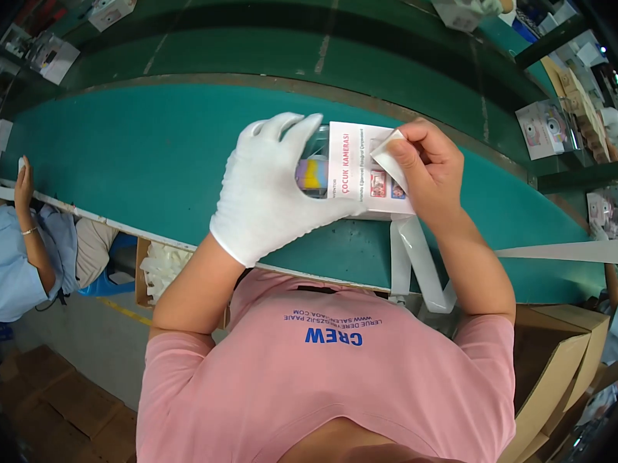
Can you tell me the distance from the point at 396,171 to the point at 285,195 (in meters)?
0.11

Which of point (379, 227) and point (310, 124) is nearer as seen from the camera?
point (310, 124)

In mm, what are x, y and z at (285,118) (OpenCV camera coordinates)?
(-23, -117, 224)

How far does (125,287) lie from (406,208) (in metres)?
1.11

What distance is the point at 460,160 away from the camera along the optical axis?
0.18 meters

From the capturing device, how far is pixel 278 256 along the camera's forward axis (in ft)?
1.23

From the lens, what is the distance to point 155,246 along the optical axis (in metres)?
0.71

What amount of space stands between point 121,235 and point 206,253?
0.71m

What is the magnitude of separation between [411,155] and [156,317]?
0.37 metres

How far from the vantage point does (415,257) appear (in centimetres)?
32.9

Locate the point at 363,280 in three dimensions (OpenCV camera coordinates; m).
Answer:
(0.092, 0.082, 0.385)

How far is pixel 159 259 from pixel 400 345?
0.83 m

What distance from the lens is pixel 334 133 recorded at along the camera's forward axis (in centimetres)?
23.4

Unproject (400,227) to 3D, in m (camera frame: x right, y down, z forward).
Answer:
(0.129, -0.005, 0.315)

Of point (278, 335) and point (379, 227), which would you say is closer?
point (278, 335)

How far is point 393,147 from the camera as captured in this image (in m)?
0.18

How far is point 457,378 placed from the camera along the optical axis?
17.7 centimetres

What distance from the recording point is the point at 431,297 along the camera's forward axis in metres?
0.34

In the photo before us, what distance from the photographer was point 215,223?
21.9cm

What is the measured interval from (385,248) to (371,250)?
0.03m
